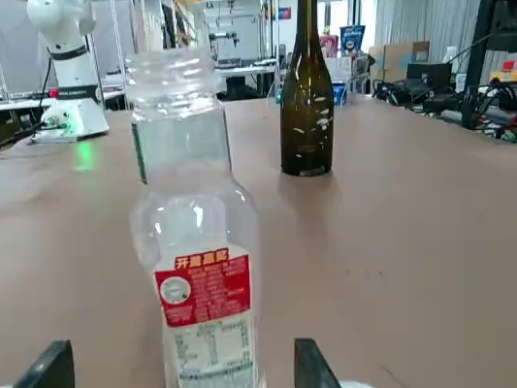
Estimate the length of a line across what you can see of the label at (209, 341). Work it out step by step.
Physical size ~ 3.8 cm
Endpoints: (175, 348), (253, 333)
Apparent size = sqrt((253 - 175)**2 + (348 - 333)**2) = 79 px
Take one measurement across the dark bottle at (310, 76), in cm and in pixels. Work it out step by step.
Physical size ~ 6.6 cm
Endpoints: (286, 76), (329, 76)
Apparent size = 329 - 286 = 43 px
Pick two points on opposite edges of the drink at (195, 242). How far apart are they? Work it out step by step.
Physical size ~ 5.4 cm
Endpoints: (138, 254), (257, 230)
Apparent size = sqrt((257 - 138)**2 + (254 - 230)**2) = 121 px
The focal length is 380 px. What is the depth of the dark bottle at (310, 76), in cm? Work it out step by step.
Depth = focal length * physical size / apparent size = 380 * 6.6 / 43 = 58.3 cm
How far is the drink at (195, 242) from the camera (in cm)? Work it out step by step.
Depth = focal length * physical size / apparent size = 380 * 5.4 / 121 = 17.0 cm
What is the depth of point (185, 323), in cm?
16.7
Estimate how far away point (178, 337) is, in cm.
17.0
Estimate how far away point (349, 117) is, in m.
1.092
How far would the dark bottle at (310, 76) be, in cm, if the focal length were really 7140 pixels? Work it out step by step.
Depth = focal length * physical size / apparent size = 7140 * 6.6 / 43 = 1095.9 cm
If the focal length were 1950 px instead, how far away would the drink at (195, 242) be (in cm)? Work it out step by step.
Depth = focal length * physical size / apparent size = 1950 * 5.4 / 121 = 87.0 cm
